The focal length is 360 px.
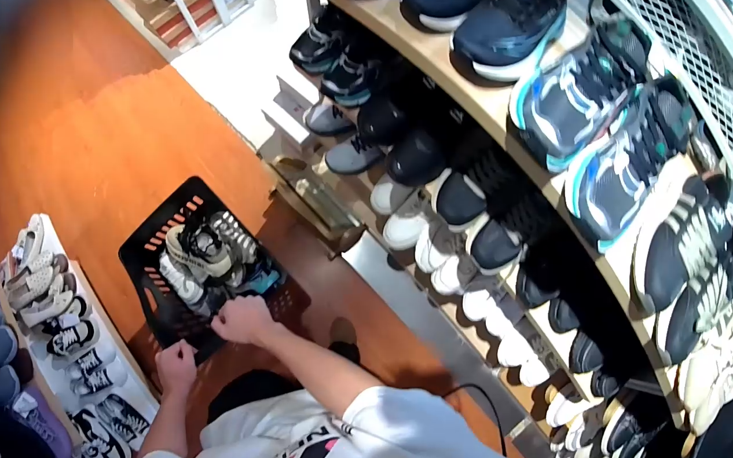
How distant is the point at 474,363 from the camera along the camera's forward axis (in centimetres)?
126.9

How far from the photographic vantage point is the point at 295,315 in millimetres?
1308

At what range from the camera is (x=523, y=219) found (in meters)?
0.589

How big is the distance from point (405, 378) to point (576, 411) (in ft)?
2.127

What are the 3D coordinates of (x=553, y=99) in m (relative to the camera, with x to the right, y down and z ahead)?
(0.208, -0.130, 0.325)

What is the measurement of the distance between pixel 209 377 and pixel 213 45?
1496 millimetres

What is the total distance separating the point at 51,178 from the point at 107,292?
718mm

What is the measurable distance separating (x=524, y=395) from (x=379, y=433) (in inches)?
46.09

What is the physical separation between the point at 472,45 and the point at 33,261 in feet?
4.423

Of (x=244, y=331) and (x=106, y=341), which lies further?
(x=106, y=341)

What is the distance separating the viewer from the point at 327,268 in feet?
4.414

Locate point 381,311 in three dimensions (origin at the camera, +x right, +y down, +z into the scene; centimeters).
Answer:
(6.3, 30.3, 130.1)

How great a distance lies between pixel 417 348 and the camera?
127.7 cm

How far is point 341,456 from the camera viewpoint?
0.293m

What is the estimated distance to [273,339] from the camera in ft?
1.643

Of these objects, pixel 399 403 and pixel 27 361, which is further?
pixel 27 361

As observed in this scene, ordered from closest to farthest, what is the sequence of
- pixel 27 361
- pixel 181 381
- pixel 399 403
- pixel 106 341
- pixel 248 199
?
pixel 399 403 → pixel 181 381 → pixel 27 361 → pixel 106 341 → pixel 248 199

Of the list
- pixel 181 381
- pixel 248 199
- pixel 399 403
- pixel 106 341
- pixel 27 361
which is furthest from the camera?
pixel 248 199

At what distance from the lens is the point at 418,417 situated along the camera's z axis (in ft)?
1.137

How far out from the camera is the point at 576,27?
0.427 m

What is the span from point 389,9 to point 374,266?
1.025m

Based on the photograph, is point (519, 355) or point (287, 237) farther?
point (287, 237)

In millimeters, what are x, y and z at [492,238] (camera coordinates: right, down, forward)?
(229, 18, 612)
